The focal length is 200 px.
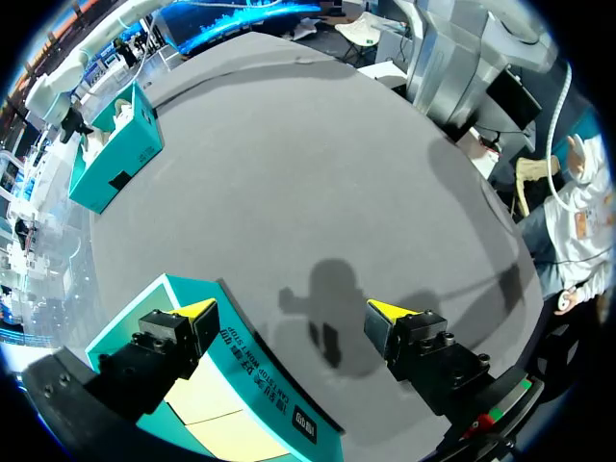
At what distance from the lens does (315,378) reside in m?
0.26

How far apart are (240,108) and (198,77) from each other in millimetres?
352

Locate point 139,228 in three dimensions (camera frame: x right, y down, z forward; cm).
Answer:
(-37.5, -0.2, 36.4)

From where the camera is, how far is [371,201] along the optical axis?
343mm

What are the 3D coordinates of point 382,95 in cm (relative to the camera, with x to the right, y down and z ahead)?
(21.9, -35.7, 42.6)

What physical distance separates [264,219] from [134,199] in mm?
370

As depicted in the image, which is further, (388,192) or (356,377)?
(388,192)

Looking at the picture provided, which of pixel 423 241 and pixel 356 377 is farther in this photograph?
pixel 423 241

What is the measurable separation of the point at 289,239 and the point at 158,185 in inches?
13.67

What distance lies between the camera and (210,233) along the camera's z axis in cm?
34.7

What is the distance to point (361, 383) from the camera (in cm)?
25.5

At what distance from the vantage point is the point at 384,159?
36.7 cm

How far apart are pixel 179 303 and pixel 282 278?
6.74 inches

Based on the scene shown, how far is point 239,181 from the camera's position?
14.69 inches

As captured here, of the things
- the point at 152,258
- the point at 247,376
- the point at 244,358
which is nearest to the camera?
the point at 247,376

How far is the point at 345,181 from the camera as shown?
0.36 meters

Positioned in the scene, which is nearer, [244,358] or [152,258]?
[244,358]

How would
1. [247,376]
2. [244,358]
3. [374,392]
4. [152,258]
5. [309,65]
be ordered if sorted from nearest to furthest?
[247,376], [244,358], [374,392], [152,258], [309,65]

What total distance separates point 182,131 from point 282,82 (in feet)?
1.01

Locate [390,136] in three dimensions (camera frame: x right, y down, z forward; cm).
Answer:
(19.7, -20.5, 38.3)

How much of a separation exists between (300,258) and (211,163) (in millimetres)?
278

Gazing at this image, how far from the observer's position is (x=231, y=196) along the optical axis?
36.5cm

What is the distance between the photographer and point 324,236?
332 mm
